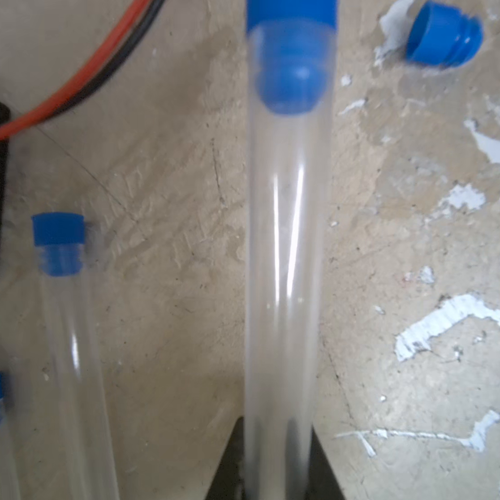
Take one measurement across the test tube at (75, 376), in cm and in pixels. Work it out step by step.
Physical size ≈ 1.9 cm
Edges: (56, 379), (100, 373)
Apparent size = √((100 − 56)² + (379 − 373)²) = 44 px
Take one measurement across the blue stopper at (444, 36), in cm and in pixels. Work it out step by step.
Physical size ≈ 2.2 cm
Edges: (412, 28), (480, 46)
Apparent size = √((480 − 412)² + (46 − 28)²) = 70 px
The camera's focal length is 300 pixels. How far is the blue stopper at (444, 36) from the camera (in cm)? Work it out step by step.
Distance = focal length × physical size ÷ apparent size = 300 × 2.2 ÷ 70 = 9.4 cm
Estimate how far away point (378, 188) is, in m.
0.111
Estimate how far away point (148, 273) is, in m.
0.118
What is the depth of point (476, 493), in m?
0.111
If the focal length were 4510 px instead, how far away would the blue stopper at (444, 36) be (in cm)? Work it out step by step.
Distance = focal length × physical size ÷ apparent size = 4510 × 2.2 ÷ 70 = 141.7 cm
